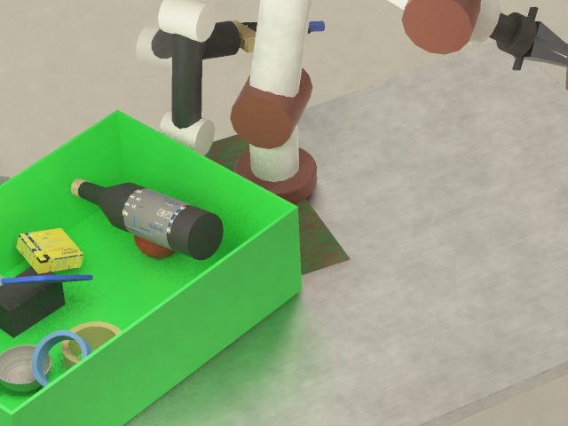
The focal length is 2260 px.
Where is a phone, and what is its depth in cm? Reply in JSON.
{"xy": [46, 279], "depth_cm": 339.5}
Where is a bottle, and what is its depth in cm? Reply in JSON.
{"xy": [155, 217], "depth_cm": 349.3}
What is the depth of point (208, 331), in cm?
345.5
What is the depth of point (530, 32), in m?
3.392
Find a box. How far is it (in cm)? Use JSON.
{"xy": [28, 303], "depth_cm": 353.0}
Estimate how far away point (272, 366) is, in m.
3.476
